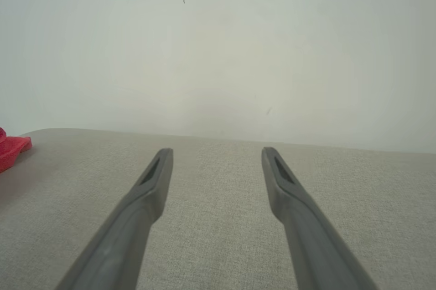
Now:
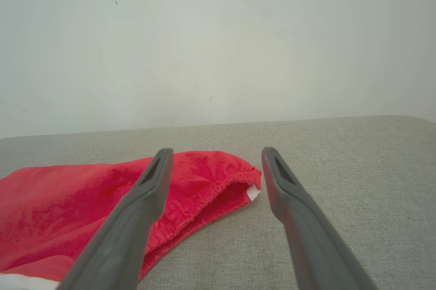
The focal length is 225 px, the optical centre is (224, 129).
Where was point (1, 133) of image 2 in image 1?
[58, 121]
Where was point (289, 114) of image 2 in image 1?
[360, 140]
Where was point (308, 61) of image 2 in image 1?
[395, 81]
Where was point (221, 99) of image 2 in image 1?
[281, 114]
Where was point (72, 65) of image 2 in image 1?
[131, 63]
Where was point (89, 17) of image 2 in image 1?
[154, 16]
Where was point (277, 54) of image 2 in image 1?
[357, 70]
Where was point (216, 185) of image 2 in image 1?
hidden
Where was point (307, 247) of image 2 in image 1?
on the gripper
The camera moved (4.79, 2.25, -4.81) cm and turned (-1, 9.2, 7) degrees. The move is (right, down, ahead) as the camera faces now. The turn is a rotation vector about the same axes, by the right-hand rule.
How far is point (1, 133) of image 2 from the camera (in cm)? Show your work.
In image 1: (58, 121)
Lens distortion: too large to triangulate
Depth ≈ 68.3 cm
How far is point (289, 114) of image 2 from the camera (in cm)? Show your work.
In image 1: (360, 140)
Lens distortion: small
Corrected for the turn = (360, 140) rotated by (1, -9.2, -7) degrees = (315, 122)
Shift in x = 315 − 289 = 26 px
Pixels from centre = 315 − 224 = 91 px
Depth = (focal length × move right − pixels from centre × move ahead) / shift = (225 × 4.79 − 91 × (-4.81)) / 26 = (1077.75 − (-437.71)) / 26 = 1515.46 / 26 = 58.3 cm
